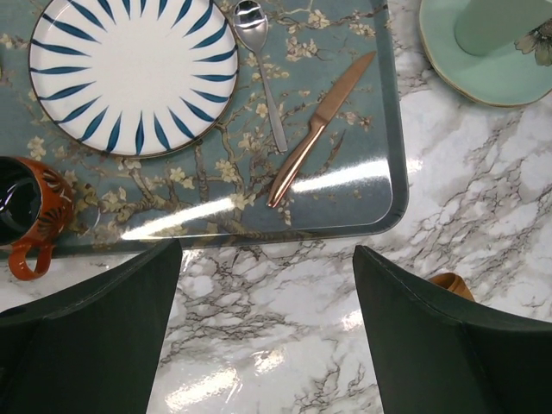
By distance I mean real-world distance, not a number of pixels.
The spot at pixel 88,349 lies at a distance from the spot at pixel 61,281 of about 30.3 centimetres.
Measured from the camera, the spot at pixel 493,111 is 40.9 centimetres away.
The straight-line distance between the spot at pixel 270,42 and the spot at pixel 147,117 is 15.8 centimetres.
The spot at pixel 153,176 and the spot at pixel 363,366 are 29.9 centimetres apart.
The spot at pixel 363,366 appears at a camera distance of 36.0 centimetres.
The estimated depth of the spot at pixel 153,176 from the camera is 34.5 centimetres.
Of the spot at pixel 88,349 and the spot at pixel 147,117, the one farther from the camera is the spot at pixel 147,117.
